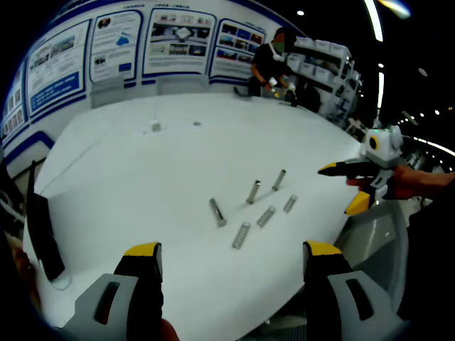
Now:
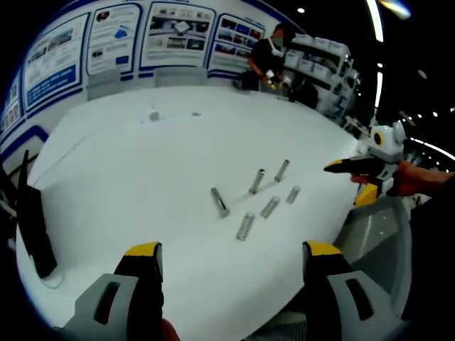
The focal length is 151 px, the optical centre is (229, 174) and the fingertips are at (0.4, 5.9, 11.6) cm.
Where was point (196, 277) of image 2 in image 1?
[194, 282]
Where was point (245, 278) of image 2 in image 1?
[240, 284]
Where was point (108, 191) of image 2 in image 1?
[112, 199]
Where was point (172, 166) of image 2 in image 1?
[173, 177]
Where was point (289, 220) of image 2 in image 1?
[286, 228]
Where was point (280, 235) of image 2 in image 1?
[276, 243]
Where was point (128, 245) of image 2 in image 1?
[129, 246]
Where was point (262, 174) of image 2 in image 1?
[258, 185]
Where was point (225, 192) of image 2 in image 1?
[223, 202]
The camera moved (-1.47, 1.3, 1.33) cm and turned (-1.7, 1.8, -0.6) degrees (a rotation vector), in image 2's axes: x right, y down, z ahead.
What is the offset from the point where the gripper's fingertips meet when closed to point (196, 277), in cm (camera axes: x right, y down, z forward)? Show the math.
In image 1: (194, 282)
Lens distortion: too large to triangulate
Estimated depth ≈ 16.5 cm
Right of the camera ≈ -4.5 cm
Down from the camera ≈ 13.9 cm
Offset = (right, down, depth) − fingertips = (-4.5, 13.9, 16.5) − (0.4, 5.9, 11.6) = (-4.9, 8.0, 4.9) cm
Between the fingers? no
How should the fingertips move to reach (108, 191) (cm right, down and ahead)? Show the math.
In image 1: (112, 199)
Lens distortion: too large to triangulate
Estimated depth ≈ 22.1 cm
Right of the camera ≈ -23.5 cm
Down from the camera ≈ 3.4 cm
Offset = (right, down, depth) − fingertips = (-23.5, 3.4, 22.1) − (0.4, 5.9, 11.6) = (-23.9, -2.5, 10.5) cm
Between the fingers? no
